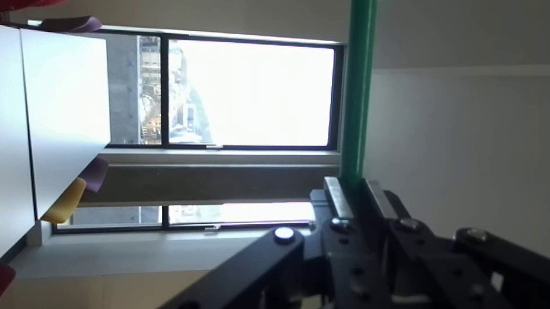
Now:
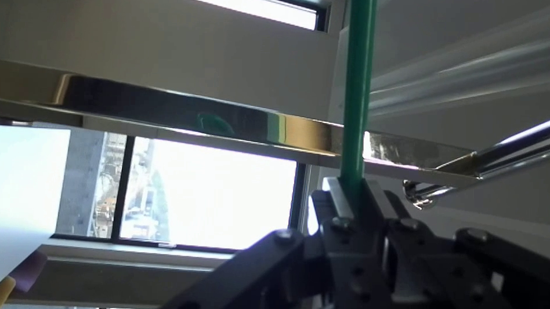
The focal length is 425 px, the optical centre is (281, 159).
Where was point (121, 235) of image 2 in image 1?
[170, 141]
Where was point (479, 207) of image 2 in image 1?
[534, 60]
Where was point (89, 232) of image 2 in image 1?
[140, 139]
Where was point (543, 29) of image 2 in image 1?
out of view
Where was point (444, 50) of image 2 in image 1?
out of view
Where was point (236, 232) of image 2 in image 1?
[280, 127]
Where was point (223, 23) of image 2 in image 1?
out of view
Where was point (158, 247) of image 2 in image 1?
[207, 149]
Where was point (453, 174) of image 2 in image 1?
out of view
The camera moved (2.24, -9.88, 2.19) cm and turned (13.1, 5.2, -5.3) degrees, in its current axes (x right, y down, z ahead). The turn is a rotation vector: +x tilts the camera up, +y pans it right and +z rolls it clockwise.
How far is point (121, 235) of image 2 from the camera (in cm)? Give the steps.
Match in image 1: (170, 141)
Lens distortion: small
With the camera's turn undone = (170, 141) rotated by (-13.1, -5.2, 5.3) degrees = (123, 227)
Disparity in y = 227 - 235 = -8 px, too small to triangulate
Depth by eye: about 452.7 cm
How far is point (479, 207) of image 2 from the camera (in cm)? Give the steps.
Match in image 1: (534, 60)
Lens distortion: small
With the camera's turn undone = (534, 60) rotated by (-13.1, -5.2, 5.3) degrees = (483, 181)
Disparity in y = 181 - 207 = -26 px
Pixels from centre = 181 - 159 = 22 px
Depth = (focal length * move down - pixels from centre * move ahead) / disparity = (425 * (-9.88) - 22 * 2.19) / (-26) = (-4199 - 48.18) / (-26) = -4247.18 / (-26) = 163.4 cm
